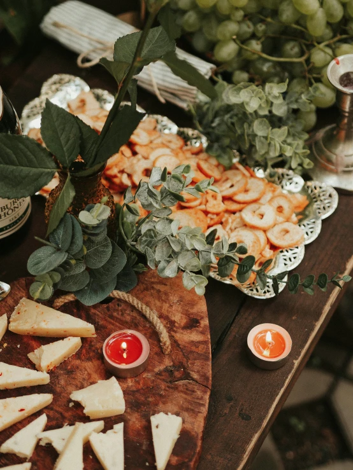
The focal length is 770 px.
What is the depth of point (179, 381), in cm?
62.1
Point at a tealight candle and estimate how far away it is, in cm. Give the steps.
Pixel: (126, 353)
Edge pixels: (120, 376), (132, 329)
Size in pixels = sqrt((132 - 120)^2 + (376 - 329)^2) = 49 px
True size: about 4.0 cm
Distance = focal length * true size / size in pixels = 770 * 4.0 / 49 = 62.9 cm
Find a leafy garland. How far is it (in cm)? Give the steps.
Pixel: (150, 241)
Edge pixels: (30, 256), (348, 276)
Size in pixels = sqrt((348 - 30)^2 + (276 - 256)^2) = 319 px
True size: about 26.2 cm
Distance = focal length * true size / size in pixels = 770 * 26.2 / 319 = 63.2 cm
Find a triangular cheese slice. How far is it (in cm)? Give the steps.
Pixel: (46, 322)
Edge pixels: (11, 315), (95, 332)
Size in pixels = sqrt((95 - 11)^2 + (332 - 315)^2) = 86 px
True size: about 7.1 cm
Distance = focal length * true size / size in pixels = 770 * 7.1 / 86 = 63.6 cm
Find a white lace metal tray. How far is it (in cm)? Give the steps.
Pixel: (278, 175)
Edge pixels: (43, 84), (316, 236)
Size in pixels = sqrt((316 - 43)^2 + (236 - 84)^2) = 312 px
True size: about 32.1 cm
Distance = focal length * true size / size in pixels = 770 * 32.1 / 312 = 79.2 cm
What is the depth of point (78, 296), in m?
0.647
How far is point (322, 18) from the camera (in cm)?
76.9
